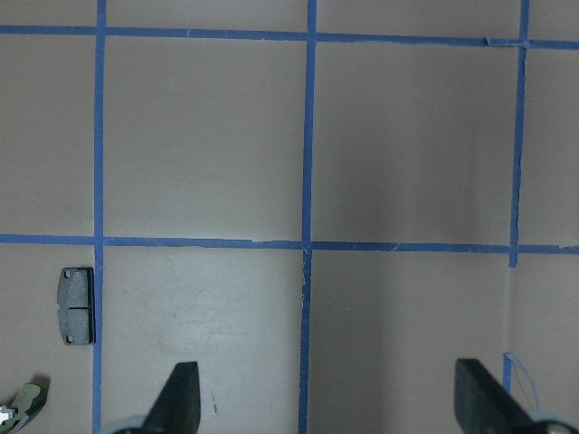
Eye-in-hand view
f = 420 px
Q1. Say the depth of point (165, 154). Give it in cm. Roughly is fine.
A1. 48 centimetres

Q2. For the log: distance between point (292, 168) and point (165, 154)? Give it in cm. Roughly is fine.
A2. 15 centimetres

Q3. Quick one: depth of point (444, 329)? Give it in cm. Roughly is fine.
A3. 49 centimetres

